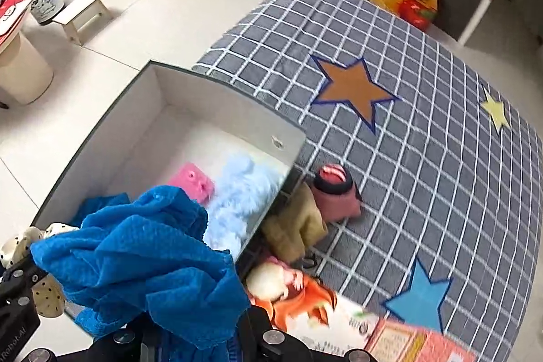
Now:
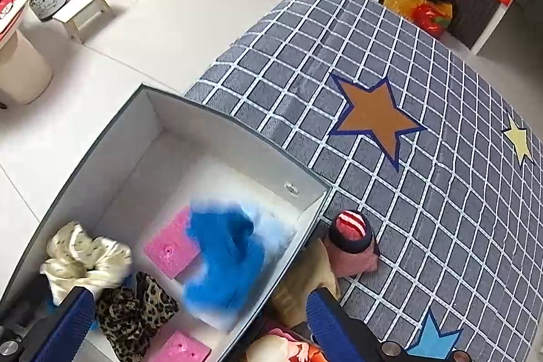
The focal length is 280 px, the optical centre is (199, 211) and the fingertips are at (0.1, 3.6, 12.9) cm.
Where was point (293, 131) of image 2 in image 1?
[279, 102]
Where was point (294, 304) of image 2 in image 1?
[287, 240]
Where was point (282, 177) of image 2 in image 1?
[270, 133]
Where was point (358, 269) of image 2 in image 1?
[343, 214]
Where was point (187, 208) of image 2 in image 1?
[190, 164]
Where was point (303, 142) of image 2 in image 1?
[288, 110]
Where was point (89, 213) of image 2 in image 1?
[99, 179]
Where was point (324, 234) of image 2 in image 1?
[310, 185]
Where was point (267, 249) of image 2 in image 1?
[259, 192]
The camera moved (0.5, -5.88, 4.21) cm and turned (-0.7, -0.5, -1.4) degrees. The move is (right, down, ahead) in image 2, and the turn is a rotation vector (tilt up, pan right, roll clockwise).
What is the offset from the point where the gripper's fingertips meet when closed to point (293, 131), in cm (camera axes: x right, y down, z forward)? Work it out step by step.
Match in image 1: (279, 102)
Lens distortion: too large to triangulate
Estimated depth ≈ 32.4 cm
Right of the camera ≈ 11.6 cm
Down from the camera ≈ -9.9 cm
Offset = (right, down, depth) − fingertips = (11.6, -9.9, 32.4) − (0.1, 3.6, 12.9) = (11.5, -13.5, 19.5) cm
Is that point where the fingertips would close? no
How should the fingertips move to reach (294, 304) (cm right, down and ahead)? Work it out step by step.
Match in image 1: (287, 240)
Lens distortion: too large to triangulate
Estimated depth ≈ 24.2 cm
Right of the camera ≈ 8.9 cm
Down from the camera ≈ 8.8 cm
Offset = (right, down, depth) − fingertips = (8.9, 8.8, 24.2) − (0.1, 3.6, 12.9) = (8.8, 5.2, 11.3) cm
Is that point where the fingertips would close? no
